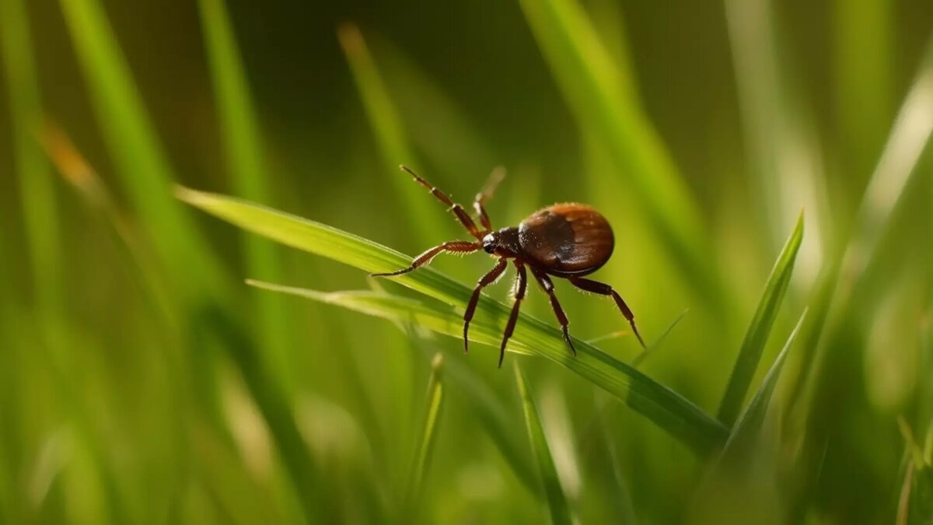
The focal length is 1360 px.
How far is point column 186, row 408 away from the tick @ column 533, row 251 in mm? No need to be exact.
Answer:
13mm.
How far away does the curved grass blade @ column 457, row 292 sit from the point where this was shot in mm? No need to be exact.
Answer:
34mm.
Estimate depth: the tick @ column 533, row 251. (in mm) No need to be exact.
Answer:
46mm.
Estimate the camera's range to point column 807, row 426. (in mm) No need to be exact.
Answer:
35mm.
